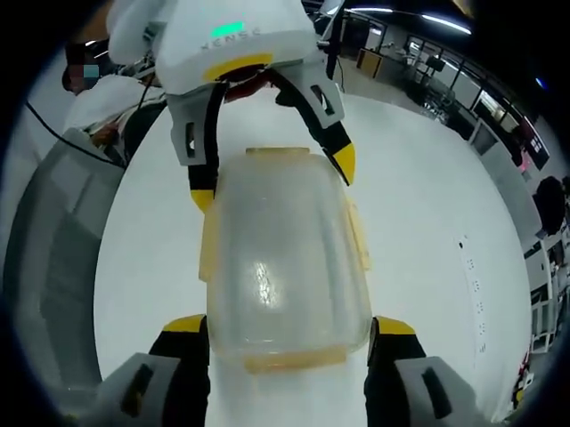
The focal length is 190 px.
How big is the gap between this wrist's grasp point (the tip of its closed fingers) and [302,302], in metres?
0.02

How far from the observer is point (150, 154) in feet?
0.88

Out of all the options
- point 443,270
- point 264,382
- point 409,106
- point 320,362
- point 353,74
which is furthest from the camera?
point 353,74

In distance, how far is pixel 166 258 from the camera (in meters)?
0.18

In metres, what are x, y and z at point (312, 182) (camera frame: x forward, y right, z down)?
(0.149, 0.021, -0.037)

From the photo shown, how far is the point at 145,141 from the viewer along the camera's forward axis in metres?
0.29

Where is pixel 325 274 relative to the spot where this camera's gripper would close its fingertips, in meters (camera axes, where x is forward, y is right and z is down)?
(-0.009, 0.014, -0.025)

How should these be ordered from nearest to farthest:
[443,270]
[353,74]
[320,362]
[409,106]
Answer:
[320,362], [443,270], [409,106], [353,74]

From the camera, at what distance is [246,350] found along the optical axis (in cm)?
9.6

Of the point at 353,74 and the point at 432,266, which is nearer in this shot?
the point at 432,266

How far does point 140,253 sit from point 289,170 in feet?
0.68

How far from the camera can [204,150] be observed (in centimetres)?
12.1

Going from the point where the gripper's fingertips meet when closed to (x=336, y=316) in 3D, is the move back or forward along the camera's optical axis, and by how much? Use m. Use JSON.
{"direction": "back", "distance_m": 0.020}

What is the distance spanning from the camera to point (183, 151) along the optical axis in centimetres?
11.7

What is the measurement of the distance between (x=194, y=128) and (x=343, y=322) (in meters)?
0.17

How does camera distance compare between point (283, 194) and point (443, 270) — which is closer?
point (283, 194)

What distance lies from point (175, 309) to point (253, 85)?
0.23 metres

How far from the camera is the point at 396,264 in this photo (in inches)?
7.97

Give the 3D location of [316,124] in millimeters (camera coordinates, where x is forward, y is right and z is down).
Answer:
(119, 22, -75)

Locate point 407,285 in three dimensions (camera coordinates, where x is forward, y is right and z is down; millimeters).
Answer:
(190, 150, 71)

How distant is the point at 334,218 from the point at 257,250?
2.38 inches

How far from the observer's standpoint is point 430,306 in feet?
0.58

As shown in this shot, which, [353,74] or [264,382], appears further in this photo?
[353,74]

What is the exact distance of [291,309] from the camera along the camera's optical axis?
10.8cm

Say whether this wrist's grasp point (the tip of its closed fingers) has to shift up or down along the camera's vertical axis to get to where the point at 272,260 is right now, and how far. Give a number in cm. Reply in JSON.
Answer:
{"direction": "up", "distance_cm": 3.4}

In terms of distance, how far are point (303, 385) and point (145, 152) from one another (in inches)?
17.41

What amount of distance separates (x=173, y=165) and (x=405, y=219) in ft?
1.21
